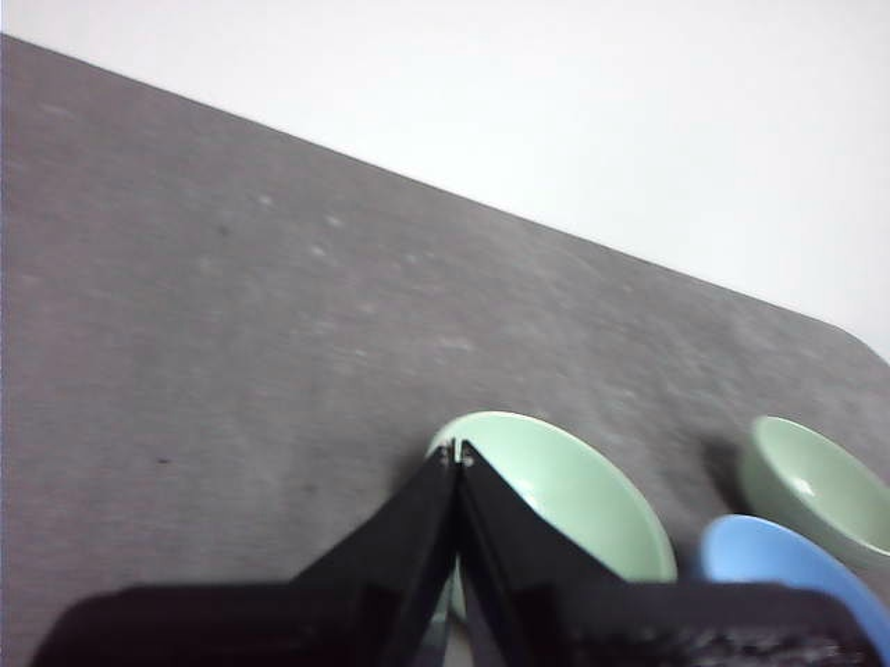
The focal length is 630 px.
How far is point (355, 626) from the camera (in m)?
0.053
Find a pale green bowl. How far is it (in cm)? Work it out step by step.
Position in the image: (570, 500)
Edges: (458, 418), (672, 553)
Size in the image = sqrt((672 - 458)^2 + (553 - 418)^2) = 253 px
True size ≈ 13.7 cm
Depth = focal length * true size / size in the image = 630 * 13.7 / 253 = 34.1 cm
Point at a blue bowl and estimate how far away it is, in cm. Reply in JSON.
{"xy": [787, 570], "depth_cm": 40.1}
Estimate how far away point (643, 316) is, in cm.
76.0
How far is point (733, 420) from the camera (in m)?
0.636
